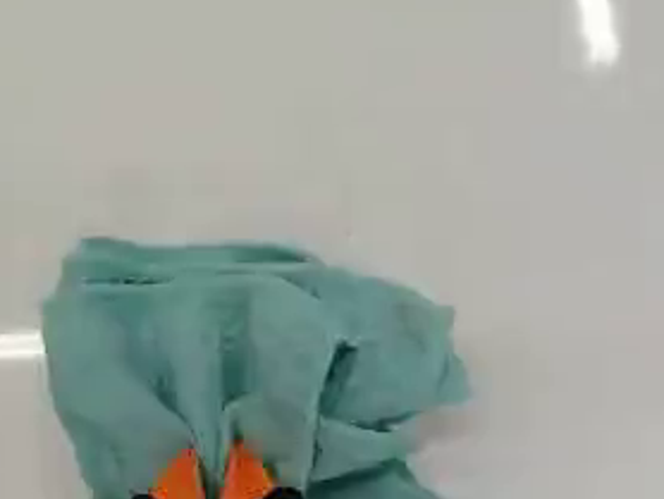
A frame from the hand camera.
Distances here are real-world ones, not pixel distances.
- range the spot at pixel (531, 113) to the spot at pixel (421, 247): 6.4 centimetres
- the spot at pixel (464, 270) depth estimate: 22.4 centimetres
- the spot at pixel (538, 106) observed depth: 24.6 centimetres
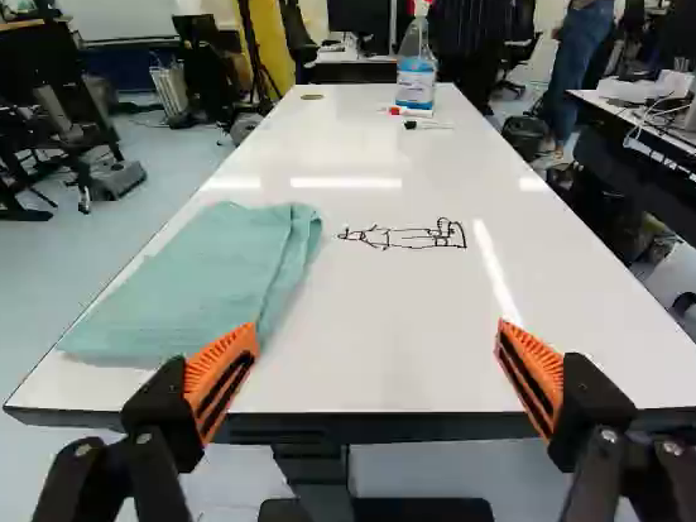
- range the spot at pixel (90, 403) to the spot at pixel (586, 282): 43.4 centimetres
- the spot at pixel (306, 104) depth estimate: 87.0 centimetres
- the spot at pixel (108, 496) observed depth: 11.0 centimetres
